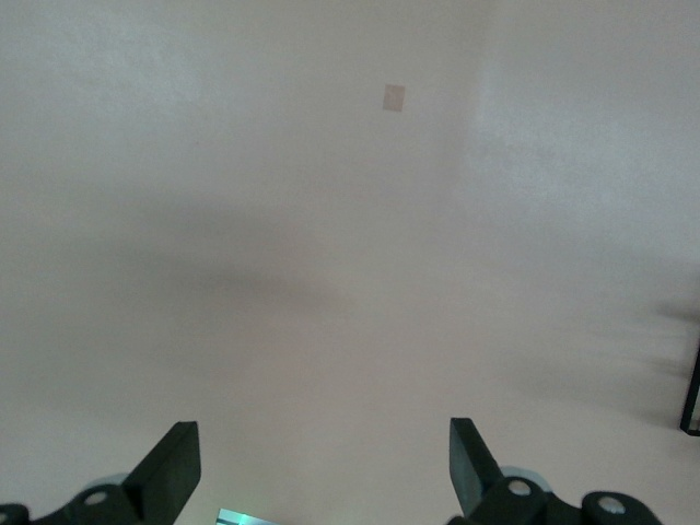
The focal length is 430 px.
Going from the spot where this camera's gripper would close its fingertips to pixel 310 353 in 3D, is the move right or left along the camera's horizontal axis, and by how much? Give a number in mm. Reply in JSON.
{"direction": "left", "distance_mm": 49}

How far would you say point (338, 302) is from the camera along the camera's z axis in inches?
22.32

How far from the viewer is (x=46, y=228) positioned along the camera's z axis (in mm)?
572

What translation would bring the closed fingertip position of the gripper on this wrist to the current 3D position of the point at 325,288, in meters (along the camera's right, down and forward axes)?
(-0.027, -0.034, 0.400)

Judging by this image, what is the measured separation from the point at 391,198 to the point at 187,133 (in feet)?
0.884

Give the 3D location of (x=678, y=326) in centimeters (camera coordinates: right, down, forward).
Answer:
(42.1, 7.7, 54.4)

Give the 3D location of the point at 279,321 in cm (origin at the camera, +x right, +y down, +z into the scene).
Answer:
(-10.1, 7.3, 57.9)

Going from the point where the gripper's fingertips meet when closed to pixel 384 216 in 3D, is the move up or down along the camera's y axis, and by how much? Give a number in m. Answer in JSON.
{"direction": "up", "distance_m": 0.127}

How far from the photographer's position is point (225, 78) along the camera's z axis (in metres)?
0.516

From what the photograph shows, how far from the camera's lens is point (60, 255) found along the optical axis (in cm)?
57.9

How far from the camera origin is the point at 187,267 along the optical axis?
1.873ft

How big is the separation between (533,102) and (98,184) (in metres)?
0.557

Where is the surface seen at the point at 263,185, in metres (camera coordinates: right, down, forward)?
(-0.115, -0.104, 0.540)

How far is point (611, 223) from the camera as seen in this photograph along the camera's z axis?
0.522 m

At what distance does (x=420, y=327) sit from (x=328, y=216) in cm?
19.1

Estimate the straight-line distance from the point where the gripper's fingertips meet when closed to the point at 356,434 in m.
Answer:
0.479

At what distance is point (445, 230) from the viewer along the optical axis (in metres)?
0.537

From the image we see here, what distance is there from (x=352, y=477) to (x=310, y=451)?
0.075 meters

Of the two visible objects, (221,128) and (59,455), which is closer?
(221,128)

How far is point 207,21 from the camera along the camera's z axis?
19.80 inches

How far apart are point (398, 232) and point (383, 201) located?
1.71 inches

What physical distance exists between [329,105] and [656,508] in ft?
2.346

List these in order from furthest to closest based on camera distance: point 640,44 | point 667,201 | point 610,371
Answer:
point 610,371
point 667,201
point 640,44

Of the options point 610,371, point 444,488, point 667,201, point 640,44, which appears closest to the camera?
point 640,44

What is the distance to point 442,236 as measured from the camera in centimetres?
53.9

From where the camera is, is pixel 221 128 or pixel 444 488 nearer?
pixel 221 128

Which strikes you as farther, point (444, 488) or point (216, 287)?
point (444, 488)
